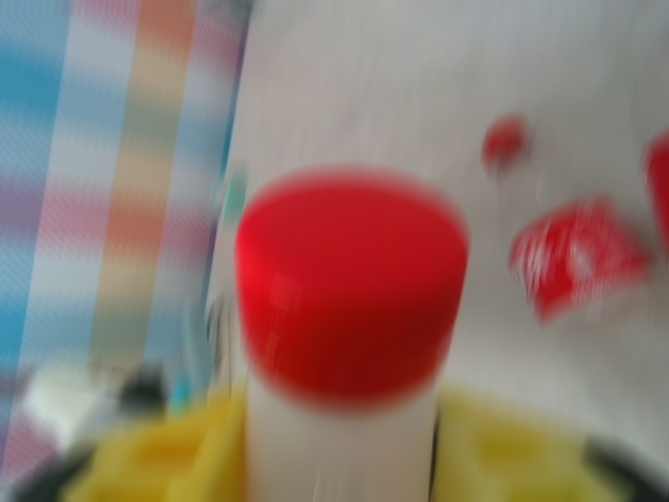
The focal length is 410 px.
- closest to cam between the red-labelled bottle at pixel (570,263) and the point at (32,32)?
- the red-labelled bottle at pixel (570,263)
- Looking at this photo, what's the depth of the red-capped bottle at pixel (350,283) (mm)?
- 55 mm
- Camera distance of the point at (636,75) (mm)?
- 258 mm
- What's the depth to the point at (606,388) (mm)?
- 251 mm
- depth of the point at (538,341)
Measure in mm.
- 285 mm
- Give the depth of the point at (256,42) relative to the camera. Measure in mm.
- 677 mm
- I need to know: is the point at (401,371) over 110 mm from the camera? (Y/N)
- N
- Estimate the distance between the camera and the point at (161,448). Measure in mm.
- 71 mm
